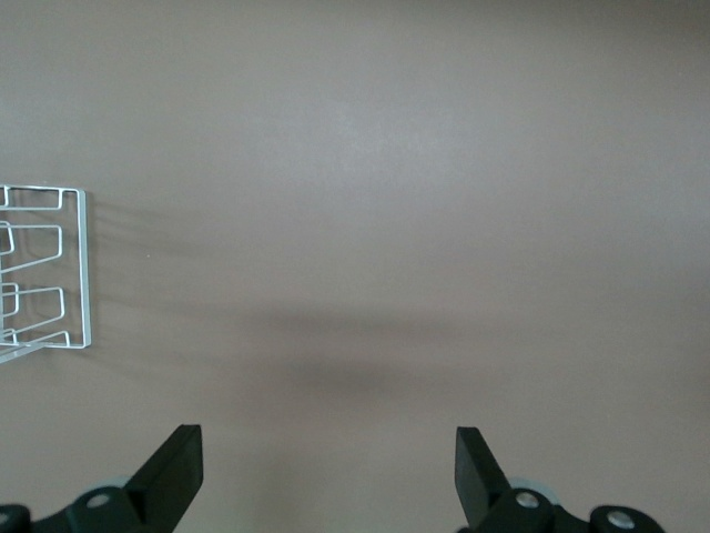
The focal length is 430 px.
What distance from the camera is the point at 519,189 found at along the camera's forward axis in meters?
0.574

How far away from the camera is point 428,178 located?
577mm

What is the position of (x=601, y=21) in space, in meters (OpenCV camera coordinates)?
(0.309, -0.316, 0.540)

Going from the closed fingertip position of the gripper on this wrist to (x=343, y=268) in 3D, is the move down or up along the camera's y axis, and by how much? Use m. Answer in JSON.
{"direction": "up", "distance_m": 0.067}

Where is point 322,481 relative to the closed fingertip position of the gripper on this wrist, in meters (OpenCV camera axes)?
(-0.044, 0.255, 0.483)

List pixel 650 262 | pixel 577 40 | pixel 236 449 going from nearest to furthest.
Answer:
pixel 577 40 → pixel 650 262 → pixel 236 449

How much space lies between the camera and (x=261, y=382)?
62.8cm

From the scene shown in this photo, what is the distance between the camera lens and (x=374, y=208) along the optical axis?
0.585m

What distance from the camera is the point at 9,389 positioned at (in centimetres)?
64.5

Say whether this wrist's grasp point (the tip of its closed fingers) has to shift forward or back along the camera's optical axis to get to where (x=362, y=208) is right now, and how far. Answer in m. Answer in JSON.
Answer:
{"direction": "forward", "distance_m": 0.422}

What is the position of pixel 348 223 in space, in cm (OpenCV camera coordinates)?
(-1.3, -6.5, 59.0)

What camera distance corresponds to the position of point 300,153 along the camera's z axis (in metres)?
0.578

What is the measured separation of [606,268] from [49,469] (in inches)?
34.63

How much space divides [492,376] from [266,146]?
17.71 inches

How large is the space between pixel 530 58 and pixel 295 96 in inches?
12.16

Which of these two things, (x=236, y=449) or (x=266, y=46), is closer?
(x=266, y=46)

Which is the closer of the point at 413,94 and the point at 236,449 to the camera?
the point at 413,94

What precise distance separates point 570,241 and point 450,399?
0.906ft

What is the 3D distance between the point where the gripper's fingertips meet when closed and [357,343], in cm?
45.1

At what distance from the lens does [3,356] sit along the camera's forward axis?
0.564 metres

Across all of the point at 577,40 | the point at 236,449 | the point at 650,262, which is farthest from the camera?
the point at 236,449

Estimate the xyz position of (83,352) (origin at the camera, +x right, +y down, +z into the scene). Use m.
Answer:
(-0.407, 0.120, 0.632)

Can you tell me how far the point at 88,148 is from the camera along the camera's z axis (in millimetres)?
588

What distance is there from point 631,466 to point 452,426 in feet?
0.889

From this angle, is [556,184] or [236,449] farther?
[236,449]

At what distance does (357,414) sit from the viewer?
2.065ft

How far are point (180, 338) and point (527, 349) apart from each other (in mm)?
498
